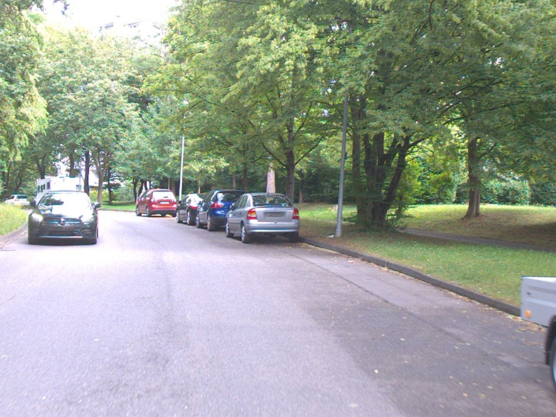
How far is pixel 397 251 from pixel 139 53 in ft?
215

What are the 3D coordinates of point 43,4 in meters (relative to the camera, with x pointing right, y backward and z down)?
(-6.15, -19.94, -5.10)

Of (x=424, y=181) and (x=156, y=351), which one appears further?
(x=424, y=181)

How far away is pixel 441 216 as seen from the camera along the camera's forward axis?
3692 centimetres

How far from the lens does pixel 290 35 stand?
19.6m

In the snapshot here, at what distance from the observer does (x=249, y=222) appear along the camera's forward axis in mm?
22190

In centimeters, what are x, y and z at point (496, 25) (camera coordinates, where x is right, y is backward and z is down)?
(489, -1727, -391)

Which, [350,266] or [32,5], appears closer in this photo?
[350,266]

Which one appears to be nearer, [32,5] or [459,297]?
[459,297]

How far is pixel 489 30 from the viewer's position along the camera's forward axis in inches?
665

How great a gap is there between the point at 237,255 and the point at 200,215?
13197 millimetres

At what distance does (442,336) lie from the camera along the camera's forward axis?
8.31 metres

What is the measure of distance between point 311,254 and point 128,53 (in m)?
56.8

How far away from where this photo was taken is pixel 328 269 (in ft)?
48.7

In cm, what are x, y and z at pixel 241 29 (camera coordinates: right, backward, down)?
(-108, -2234, -499)

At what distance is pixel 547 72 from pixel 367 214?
32.0 ft

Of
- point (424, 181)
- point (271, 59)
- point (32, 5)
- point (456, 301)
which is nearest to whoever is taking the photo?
point (456, 301)

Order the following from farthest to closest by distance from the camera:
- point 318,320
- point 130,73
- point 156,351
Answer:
point 130,73 → point 318,320 → point 156,351

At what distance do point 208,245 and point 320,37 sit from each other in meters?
6.23

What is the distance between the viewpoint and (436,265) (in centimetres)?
1408

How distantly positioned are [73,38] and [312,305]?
62.5 metres

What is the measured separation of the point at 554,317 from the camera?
6.15m

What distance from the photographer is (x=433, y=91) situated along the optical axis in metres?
19.5
